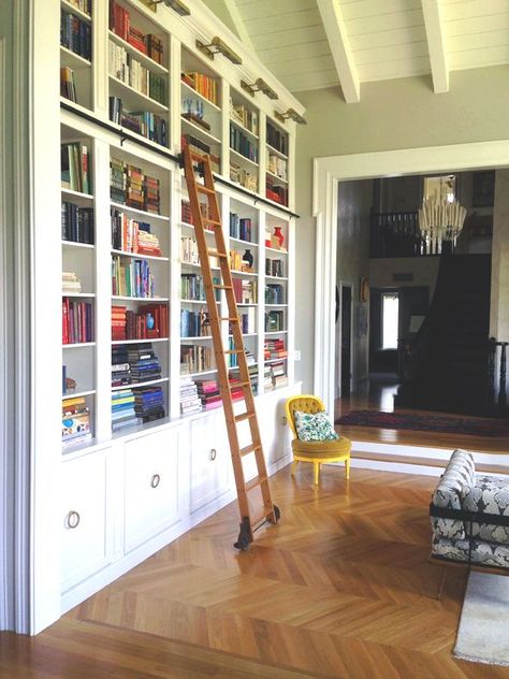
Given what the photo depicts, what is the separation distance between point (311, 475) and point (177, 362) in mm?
2303

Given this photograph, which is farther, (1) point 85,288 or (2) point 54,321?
(1) point 85,288

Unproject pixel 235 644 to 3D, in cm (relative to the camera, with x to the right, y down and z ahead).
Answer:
(-9, 153, 289)

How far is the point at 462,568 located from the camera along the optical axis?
351 cm

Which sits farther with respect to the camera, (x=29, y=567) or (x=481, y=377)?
(x=481, y=377)

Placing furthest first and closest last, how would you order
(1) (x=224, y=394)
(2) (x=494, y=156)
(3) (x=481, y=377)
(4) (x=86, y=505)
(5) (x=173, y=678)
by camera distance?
(3) (x=481, y=377) > (2) (x=494, y=156) > (1) (x=224, y=394) > (4) (x=86, y=505) > (5) (x=173, y=678)

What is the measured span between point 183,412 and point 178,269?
111 cm

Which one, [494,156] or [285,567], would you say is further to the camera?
[494,156]

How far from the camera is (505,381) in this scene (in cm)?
928

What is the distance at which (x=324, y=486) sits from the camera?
557 centimetres

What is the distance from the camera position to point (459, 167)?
19.9 feet

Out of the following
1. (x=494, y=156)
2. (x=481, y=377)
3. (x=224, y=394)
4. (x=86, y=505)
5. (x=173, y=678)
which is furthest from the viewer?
(x=481, y=377)

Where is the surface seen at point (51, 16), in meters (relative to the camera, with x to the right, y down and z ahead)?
(-1.03, -1.64, 2.92)

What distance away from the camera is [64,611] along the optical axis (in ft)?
10.3

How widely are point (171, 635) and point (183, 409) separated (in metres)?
1.81

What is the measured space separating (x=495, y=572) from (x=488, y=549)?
0.14 m

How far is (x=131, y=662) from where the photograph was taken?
2717 millimetres

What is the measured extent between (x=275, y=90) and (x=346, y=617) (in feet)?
16.1

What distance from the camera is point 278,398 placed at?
6.11m

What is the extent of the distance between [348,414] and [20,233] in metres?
6.84

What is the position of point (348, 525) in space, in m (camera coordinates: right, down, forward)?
(0.74, 1.46, 4.51)

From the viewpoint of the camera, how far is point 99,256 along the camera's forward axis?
3539 mm

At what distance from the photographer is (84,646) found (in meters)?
2.84
